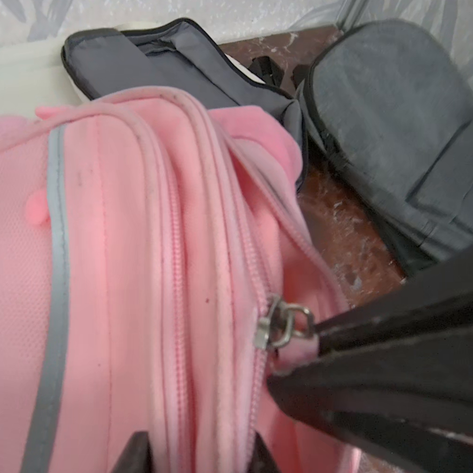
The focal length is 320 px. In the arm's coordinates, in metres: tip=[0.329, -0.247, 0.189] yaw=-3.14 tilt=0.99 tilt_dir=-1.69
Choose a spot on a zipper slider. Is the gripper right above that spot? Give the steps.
Zipper slider: pixel (275, 332)
Going straight down, the gripper lands at: (196, 447)
Error right in the image ≈ 0.013 m
Error up in the image ≈ 0.023 m
Image right, in the arm's axes = (cos(yaw), sin(yaw)) = (cos(-3.14), sin(-3.14)) = (-1.000, -0.002)
Image up, in the arm's axes = (-sin(yaw), cos(yaw)) = (0.002, -1.000)
Move = error right × image right + error up × image up = 0.013 × (-1.000, -0.002) + 0.023 × (0.002, -1.000) = (-0.013, -0.023) m
Target = tip + move = (0.329, -0.247) + (-0.013, -0.023) = (0.316, -0.270) m
Distance to move = √((-0.013)² + (-0.023)²) = 0.026 m
Lined up (within 0.02 m)? 0.026 ≥ 0.02, so no
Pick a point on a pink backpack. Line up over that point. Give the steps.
Pink backpack: pixel (16, 291)
Going straight down, the gripper lands at: (196, 447)
Error right in the image ≈ -0.071 m
Error up in the image ≈ 0.054 m
Image right, in the arm's axes = (cos(yaw), sin(yaw)) = (cos(-3.14), sin(-3.14)) = (-1.000, -0.002)
Image up, in the arm's axes = (-sin(yaw), cos(yaw)) = (0.002, -1.000)
Move = error right × image right + error up × image up = -0.071 × (-1.000, -0.002) + 0.054 × (0.002, -1.000) = (0.071, -0.054) m
Target = tip + move = (0.329, -0.247) + (0.071, -0.054) = (0.400, -0.301) m
Distance to move = √(0.071² + (-0.054)²) = 0.089 m
Lined up to begin with (within 0.02 m)? 0.089 ≥ 0.02, so no
